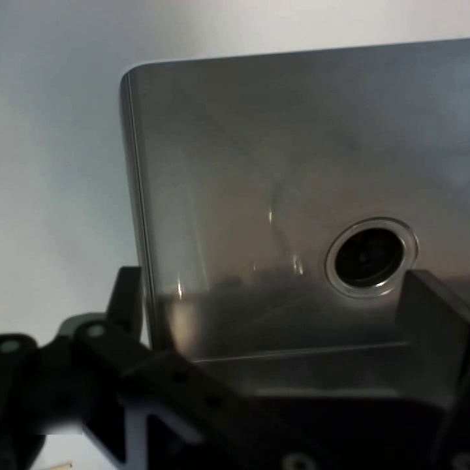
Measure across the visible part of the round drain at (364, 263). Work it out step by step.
Physical size ≈ 11.5 cm
Endpoints: (341, 292), (399, 221)
Apparent size = √((399 - 341)² + (292 - 221)²) = 92 px
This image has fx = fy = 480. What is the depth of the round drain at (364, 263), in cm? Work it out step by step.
Depth = focal length · physical size / apparent size = 480 · 11.5 / 92 = 60.0 cm
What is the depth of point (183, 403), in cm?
8.4
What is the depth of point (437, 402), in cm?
59.8
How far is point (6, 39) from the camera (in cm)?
31.6
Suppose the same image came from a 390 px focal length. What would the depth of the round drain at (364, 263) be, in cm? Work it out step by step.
Depth = focal length · physical size / apparent size = 390 · 11.5 / 92 = 48.8 cm
